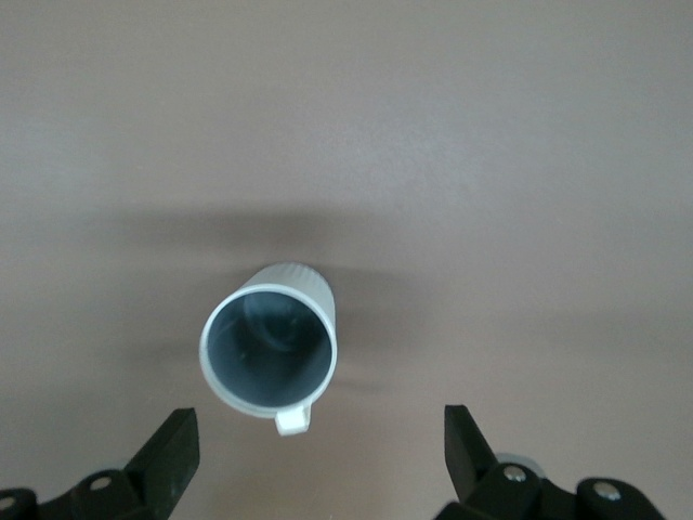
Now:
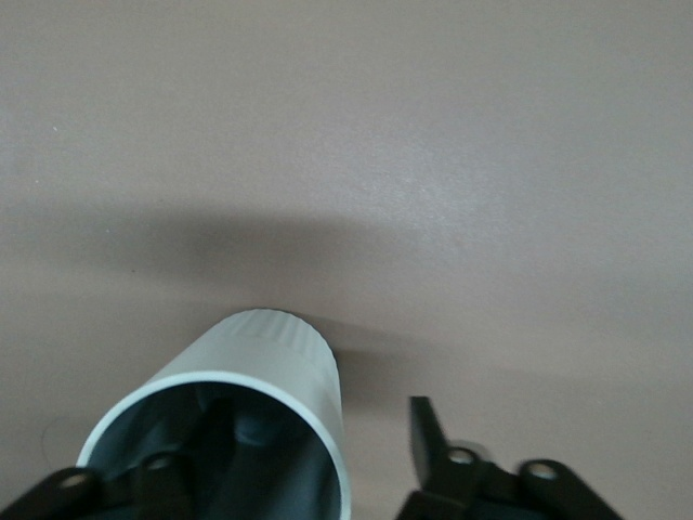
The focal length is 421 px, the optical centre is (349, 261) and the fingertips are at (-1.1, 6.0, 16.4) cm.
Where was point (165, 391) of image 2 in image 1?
[240, 298]
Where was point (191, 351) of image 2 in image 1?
[248, 284]
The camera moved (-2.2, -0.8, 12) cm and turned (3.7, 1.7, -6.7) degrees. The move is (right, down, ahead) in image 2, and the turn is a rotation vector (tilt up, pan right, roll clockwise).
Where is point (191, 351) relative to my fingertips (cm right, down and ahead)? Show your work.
Same point in image 1: (248, 284)
Lens distortion: small
Corrected for the turn = (248, 284) rotated by (-3.7, -1.7, 6.7) degrees = (231, 299)
Disparity in y = 299 - 351 = -52 px
Pixels from centre = 299 - 261 = 38 px
Depth = (focal length · move down - pixels from centre · move ahead) / disparity = (421 · (-0.8) - 38 · 12) / (-52) = (-336.8 - 456) / (-52) = -792.8 / (-52) = 15.2 cm
Right of the camera = (x - centre x) · depth / focal length = (191 - 349) · 15.2 / 421 = -5.7 cm
Down from the camera = (y - centre y) · depth / focal length = (351 - 261) · 15.2 / 421 = 3.2 cm
From the fingertips = (right, down, depth) - fingertips = (-5.7, 3.2, 15.2) - (-1.1, 6.0, 16.4) = (-4.6, -2.8, -1.2) cm
Is that point where the fingertips would close? no
